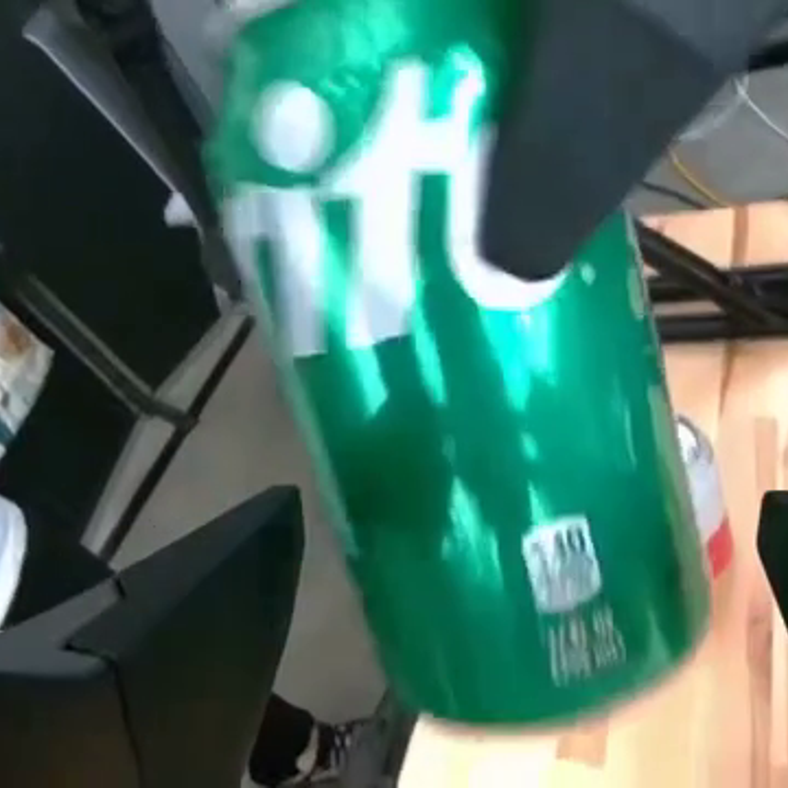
1. Which half of the frame is the better place to drop a tool that must not touch the pink-and-white can at 710,480, right or left? Format: JSON
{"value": "left"}
2. If you listed the objects in the order a Hebrew reader scans a line, which comes first, the pink-and-white can at 710,480 or the green can at 476,390? Format: JSON
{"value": "the pink-and-white can"}
3. If this scene were split into depth-ordered layers for compositing, would the layer for the pink-and-white can at 710,480 sit above the layer for the green can at 476,390? Format: JSON
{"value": "no"}
